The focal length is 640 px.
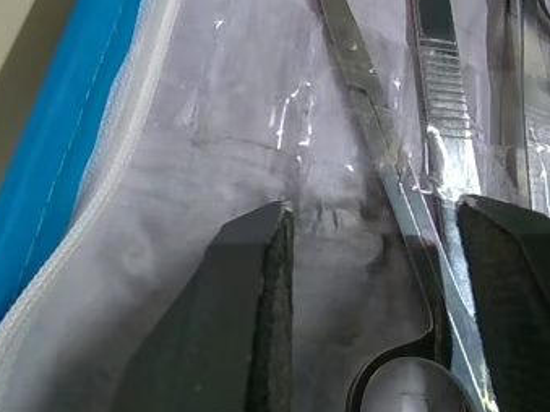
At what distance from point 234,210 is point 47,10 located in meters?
0.06

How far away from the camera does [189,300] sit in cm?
7.3

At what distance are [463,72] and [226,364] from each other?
0.306 feet

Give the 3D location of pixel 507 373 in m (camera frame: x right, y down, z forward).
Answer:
(0.031, 0.022, 0.084)

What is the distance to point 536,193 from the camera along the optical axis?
0.12 m

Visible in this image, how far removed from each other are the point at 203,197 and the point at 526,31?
0.286 ft

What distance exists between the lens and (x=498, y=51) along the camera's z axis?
0.14m

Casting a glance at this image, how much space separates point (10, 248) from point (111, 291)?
0.02 m

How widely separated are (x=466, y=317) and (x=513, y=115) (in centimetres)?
5.0

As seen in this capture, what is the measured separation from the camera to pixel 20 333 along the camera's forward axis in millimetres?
90

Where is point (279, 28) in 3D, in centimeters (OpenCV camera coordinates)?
(0.1, -3.6, 12.8)

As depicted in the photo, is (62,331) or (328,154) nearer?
(62,331)

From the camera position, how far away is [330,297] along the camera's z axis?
108 mm

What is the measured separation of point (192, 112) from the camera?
116mm

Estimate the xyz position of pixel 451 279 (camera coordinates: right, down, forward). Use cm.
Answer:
(3.0, 1.2, 10.6)

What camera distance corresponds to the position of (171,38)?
0.396ft

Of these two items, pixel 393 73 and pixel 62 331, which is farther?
pixel 393 73

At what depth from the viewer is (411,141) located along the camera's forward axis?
0.401 ft

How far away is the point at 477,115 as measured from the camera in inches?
5.07

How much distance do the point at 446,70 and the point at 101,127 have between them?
0.235 feet
